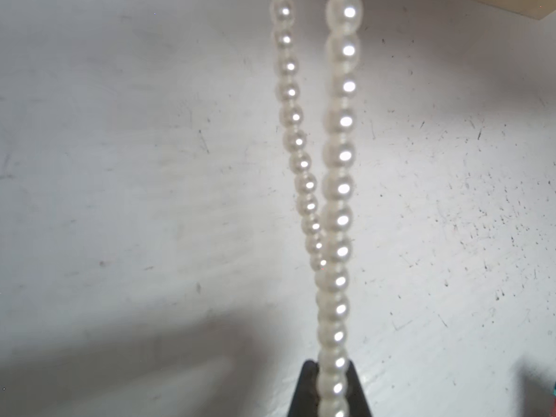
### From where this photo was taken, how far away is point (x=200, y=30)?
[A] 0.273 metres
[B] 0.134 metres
B

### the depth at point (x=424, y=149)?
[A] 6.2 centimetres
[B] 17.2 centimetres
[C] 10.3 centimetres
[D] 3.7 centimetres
B

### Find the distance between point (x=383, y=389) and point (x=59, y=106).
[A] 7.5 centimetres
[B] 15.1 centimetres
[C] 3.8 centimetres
B

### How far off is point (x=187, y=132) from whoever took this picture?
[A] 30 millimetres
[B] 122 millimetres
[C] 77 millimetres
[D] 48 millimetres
B

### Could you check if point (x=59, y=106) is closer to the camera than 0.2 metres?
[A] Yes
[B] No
A

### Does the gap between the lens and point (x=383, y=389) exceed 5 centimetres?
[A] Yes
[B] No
A

